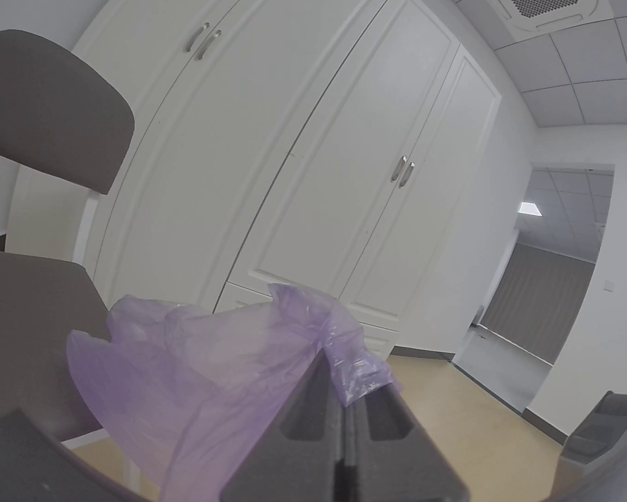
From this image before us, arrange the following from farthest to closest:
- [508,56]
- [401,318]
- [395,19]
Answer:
[508,56] > [401,318] > [395,19]

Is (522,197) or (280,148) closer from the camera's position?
(280,148)

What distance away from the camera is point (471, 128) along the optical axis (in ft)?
2.832

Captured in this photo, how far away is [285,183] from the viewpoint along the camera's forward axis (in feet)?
2.340

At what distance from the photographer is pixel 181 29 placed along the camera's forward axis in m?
0.475

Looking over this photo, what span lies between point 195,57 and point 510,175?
2.649m

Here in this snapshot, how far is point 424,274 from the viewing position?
3.274ft

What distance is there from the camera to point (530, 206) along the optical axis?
3.526 meters

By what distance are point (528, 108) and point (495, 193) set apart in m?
1.239

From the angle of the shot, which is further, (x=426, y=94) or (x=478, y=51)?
(x=478, y=51)

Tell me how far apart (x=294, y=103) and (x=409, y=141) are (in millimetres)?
451

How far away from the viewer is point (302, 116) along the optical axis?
664 millimetres

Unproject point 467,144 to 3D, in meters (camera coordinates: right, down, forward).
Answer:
(0.695, -0.475, 0.880)

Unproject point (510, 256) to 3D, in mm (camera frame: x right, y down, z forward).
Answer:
(5180, 267, 5082)

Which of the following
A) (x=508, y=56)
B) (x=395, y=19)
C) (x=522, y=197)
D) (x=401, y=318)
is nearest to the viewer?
(x=395, y=19)

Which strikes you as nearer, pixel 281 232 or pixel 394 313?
pixel 281 232

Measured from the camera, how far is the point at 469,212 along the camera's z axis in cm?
172.2

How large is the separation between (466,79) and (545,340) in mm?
6740

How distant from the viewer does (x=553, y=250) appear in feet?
14.862

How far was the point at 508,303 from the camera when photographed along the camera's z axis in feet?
16.219

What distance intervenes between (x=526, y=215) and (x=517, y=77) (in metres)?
3.814

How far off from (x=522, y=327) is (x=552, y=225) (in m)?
2.830

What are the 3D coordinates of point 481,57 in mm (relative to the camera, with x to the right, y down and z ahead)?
(1427, -1670, 1346)
